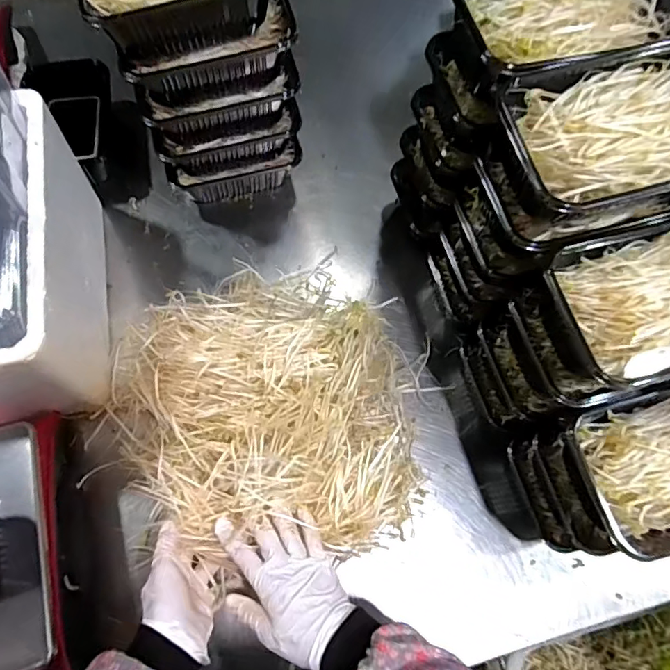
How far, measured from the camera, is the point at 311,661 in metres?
0.442

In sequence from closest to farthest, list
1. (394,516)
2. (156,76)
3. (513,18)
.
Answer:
(513,18) < (156,76) < (394,516)

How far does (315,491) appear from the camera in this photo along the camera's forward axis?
550mm

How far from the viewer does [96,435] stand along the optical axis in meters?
0.583

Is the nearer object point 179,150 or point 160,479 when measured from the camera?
point 160,479

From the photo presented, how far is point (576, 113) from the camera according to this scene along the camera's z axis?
1.364ft

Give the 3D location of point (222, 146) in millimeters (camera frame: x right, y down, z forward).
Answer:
(-141, -233, 617)

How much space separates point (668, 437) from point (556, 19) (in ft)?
1.190

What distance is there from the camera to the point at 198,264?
2.243 feet

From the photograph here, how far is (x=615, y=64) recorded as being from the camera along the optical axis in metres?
0.433

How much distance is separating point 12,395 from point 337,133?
58.1 centimetres

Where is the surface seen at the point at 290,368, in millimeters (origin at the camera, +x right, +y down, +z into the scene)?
(-50, 37, 550)

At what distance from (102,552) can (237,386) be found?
0.275m

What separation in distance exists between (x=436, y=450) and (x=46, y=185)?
0.521 meters

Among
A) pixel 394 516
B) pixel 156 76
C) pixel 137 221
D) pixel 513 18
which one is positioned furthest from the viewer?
pixel 137 221

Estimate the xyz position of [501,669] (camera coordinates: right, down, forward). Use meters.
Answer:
(0.236, 0.484, 0.759)

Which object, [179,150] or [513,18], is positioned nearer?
[513,18]

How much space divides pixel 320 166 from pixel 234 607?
1.913 feet

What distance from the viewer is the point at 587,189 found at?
408mm

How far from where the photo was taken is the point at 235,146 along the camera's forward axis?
626 mm

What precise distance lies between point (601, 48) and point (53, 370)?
564 mm

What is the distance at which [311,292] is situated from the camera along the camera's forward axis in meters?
0.679
